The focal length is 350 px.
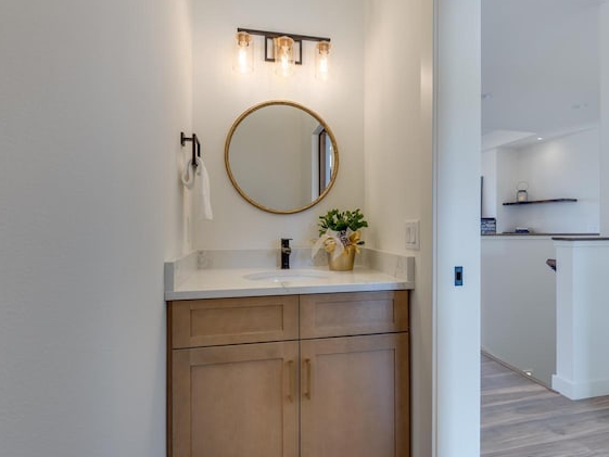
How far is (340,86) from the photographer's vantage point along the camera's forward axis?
2.15 metres

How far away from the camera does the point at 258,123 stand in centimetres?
207

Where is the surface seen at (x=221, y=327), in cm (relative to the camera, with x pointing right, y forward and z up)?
(-32, 138, -39)

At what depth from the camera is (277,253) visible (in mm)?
2076

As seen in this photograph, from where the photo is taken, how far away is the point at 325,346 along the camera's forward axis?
143 cm

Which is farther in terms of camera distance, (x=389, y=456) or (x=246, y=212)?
(x=246, y=212)

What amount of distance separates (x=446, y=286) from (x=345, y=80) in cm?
147

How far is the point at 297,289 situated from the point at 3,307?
1056 millimetres

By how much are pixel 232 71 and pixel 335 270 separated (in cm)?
130

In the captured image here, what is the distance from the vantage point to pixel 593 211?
5027 mm

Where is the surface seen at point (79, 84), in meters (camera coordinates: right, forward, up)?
(-0.38, 0.61, 0.25)

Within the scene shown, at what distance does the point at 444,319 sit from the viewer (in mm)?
1274

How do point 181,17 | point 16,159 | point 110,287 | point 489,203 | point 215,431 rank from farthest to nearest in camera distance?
1. point 489,203
2. point 181,17
3. point 215,431
4. point 110,287
5. point 16,159

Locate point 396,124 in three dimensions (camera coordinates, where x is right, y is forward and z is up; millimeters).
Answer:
(448, 1659, 504)

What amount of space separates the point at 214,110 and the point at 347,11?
105 centimetres

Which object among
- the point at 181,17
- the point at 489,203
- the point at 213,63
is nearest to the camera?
the point at 181,17

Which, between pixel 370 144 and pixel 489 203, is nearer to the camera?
pixel 370 144

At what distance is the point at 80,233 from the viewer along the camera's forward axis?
621mm

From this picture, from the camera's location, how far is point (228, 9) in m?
2.04

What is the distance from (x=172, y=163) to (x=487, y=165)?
6.51 m

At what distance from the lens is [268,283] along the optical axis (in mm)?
1484

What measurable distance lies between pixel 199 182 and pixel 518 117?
472 cm

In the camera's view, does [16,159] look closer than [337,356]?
Yes
